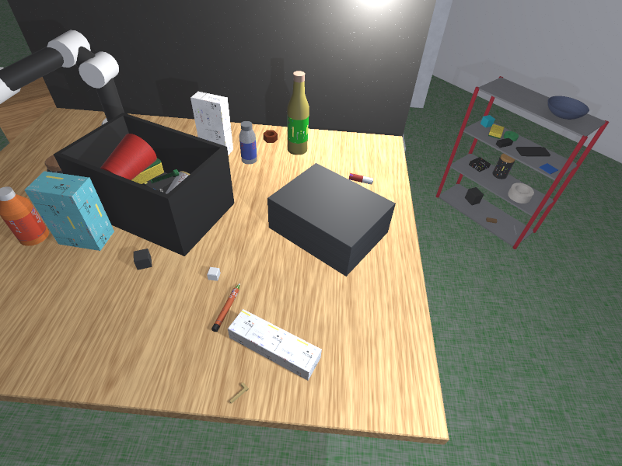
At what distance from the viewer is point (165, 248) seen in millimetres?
877

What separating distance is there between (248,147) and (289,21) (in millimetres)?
367

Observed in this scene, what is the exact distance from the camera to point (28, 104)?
1795 millimetres

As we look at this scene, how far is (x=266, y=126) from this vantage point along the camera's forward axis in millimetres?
1250

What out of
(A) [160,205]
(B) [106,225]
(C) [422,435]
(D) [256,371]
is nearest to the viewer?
(C) [422,435]

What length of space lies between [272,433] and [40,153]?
1.216 metres

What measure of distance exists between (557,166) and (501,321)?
813 mm

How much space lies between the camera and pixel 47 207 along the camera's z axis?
0.786 metres

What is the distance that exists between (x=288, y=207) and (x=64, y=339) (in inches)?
19.39

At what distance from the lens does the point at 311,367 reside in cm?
66.4

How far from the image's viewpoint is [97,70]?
1.018m

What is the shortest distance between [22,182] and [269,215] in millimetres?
667

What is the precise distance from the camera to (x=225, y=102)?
1.032 m

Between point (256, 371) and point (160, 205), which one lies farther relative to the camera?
point (160, 205)

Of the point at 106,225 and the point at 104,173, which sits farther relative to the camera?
the point at 106,225

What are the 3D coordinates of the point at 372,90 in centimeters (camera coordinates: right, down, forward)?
(18.9, -43.7, 119.5)

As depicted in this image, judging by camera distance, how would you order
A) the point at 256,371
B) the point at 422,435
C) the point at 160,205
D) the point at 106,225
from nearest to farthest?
the point at 422,435 < the point at 256,371 < the point at 160,205 < the point at 106,225

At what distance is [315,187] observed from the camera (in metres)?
0.901

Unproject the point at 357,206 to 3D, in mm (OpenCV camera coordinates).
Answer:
(102, -58, 861)

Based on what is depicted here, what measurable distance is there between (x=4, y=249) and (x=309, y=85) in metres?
0.898

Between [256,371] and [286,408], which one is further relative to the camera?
[256,371]

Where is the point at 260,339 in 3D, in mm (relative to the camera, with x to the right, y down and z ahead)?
(-90, 189, 696)

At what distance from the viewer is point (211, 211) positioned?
0.902 m
